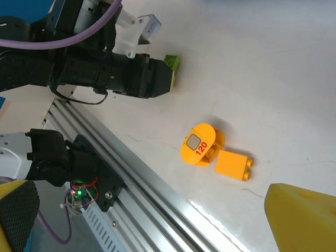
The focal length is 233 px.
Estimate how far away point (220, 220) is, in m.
0.302
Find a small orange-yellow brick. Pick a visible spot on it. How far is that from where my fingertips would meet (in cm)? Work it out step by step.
Where the fingertips would meet: at (150, 193), depth ≈ 9.4 cm
Small orange-yellow brick: at (233, 164), depth ≈ 29.8 cm
Forward = object depth - fingertip depth = 29.8 - 9.4 = 20.4 cm
Right of the fingertips ≈ 10.9 cm
Down from the fingertips ≈ 3.7 cm
Straight-line distance = √(forward² + right² + down²) = √(20.4² + 10.9² + 3.7²) = 23.4 cm
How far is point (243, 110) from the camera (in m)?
0.326
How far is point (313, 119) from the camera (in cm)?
26.9
